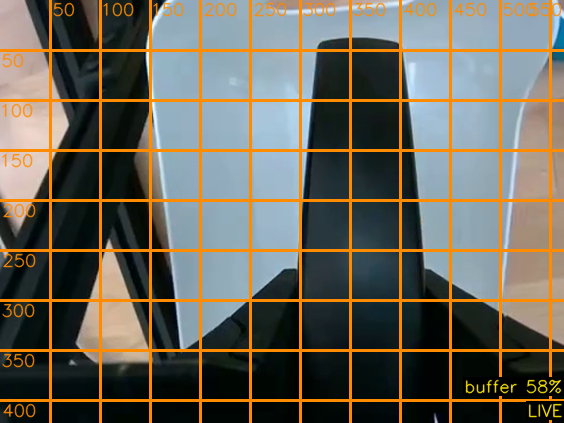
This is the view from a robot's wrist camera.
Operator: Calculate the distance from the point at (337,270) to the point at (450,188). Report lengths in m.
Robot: 0.144 m
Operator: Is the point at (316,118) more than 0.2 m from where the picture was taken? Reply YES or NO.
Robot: NO
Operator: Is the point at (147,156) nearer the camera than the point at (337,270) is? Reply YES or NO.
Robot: NO
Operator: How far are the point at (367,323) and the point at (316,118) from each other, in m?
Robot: 0.052 m
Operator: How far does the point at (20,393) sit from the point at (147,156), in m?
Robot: 0.235 m
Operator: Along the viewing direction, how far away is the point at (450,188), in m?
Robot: 0.199 m
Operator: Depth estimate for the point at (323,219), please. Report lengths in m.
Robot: 0.086 m
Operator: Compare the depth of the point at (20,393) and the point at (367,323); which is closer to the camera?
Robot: the point at (20,393)
